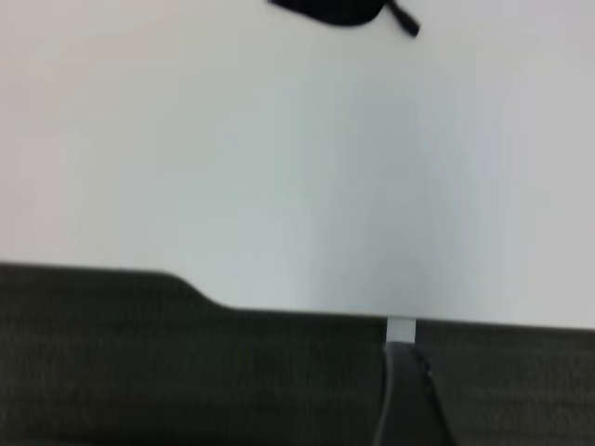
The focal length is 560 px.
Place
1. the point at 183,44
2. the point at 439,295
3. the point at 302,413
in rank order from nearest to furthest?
the point at 439,295 < the point at 183,44 < the point at 302,413

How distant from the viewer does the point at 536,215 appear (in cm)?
44.8

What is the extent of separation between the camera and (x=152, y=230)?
0.449 metres

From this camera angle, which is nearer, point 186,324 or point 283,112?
point 283,112

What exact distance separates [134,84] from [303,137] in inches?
5.80

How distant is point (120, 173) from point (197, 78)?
101mm

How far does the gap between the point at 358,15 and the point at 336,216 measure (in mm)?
174

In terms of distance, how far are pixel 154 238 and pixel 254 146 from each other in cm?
10.9

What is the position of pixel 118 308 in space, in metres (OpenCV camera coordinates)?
(-0.320, 0.150, 1.047)

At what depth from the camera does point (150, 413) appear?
3.351 feet

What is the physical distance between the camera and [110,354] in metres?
1.037

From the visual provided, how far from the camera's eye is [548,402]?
103.4 cm

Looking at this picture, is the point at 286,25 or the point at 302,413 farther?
the point at 302,413

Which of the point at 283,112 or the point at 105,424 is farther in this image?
the point at 105,424

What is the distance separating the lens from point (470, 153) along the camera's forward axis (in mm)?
458

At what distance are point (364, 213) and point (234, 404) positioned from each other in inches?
26.70

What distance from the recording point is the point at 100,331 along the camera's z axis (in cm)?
104.2

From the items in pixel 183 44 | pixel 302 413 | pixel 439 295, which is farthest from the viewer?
pixel 302 413

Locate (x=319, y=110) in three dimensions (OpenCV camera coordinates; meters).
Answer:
(0.022, -0.097, 0.465)

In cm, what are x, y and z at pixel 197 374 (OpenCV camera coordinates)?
(-17.2, 26.7, 102.8)

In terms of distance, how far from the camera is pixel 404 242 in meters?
0.445

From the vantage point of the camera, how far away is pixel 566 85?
18.37 inches

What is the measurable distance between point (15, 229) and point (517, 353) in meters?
0.895
